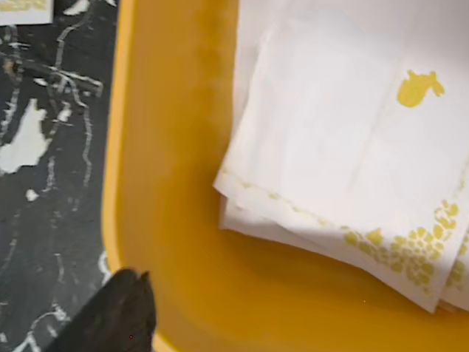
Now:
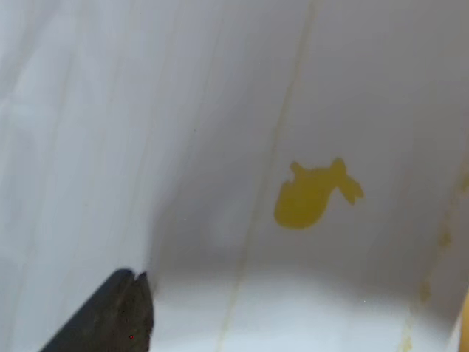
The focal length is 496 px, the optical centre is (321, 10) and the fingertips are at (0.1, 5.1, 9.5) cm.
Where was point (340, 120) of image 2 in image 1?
[439, 41]
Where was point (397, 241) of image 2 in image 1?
[461, 122]
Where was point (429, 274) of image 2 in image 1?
out of view
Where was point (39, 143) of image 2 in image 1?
[297, 38]
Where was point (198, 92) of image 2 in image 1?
[373, 19]
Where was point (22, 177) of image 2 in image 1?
[292, 47]
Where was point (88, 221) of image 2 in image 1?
[311, 84]
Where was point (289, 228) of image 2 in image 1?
[404, 106]
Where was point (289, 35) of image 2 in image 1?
out of view
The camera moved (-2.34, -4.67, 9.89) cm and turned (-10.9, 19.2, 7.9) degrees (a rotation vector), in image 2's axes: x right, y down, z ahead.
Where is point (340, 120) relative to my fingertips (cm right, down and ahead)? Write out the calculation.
In image 1: (439, 41)
Lens distortion: small
Without the rotation = (439, 41) rotated by (10.9, -19.2, -7.9) degrees = (267, -59)
Parallax in y = -59 - 120 = -179 px
Pixels from centre = -59 - 10 = -69 px
Depth = (focal length * move down - pixels from centre * move ahead) / parallax = (496 * (-4.67) - (-69) * 9.89) / (-179) = (-2316.32 - (-682.41)) / (-179) = -1633.91 / (-179) = 9.1 cm
Right of the camera = (x - centre x) * depth / focal length = (340 - 321) * 9.1 / 496 = 0.3 cm
Down from the camera = (y - centre y) * depth / focal length = (120 - 10) * 9.1 / 496 = 2.0 cm
Offset = (right, down, depth) - fingertips = (0.3, 2.0, 9.1) - (0.1, 5.1, 9.5) = (0.2, -3.1, -0.4) cm
Is that point where the fingertips would close? no
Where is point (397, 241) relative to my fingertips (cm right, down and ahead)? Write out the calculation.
In image 1: (461, 122)
Lens distortion: small
Without the rotation = (461, 122) rotated by (10.9, -19.2, -7.9) degrees = (297, 15)
Parallax in y = 15 - 241 = -226 px
Pixels from centre = 15 - 10 = 5 px
Depth = (focal length * move down - pixels from centre * move ahead) / parallax = (496 * (-4.67) - 5 * 9.89) / (-226) = (-2316.32 - 49.45) / (-226) = -2365.77 / (-226) = 10.5 cm
Right of the camera ≈ 1.6 cm
Down from the camera ≈ 4.6 cm
Offset = (right, down, depth) - fingertips = (1.6, 4.6, 10.5) - (0.1, 5.1, 9.5) = (1.5, -0.5, 1.0) cm
Is that point where the fingertips would close? maybe
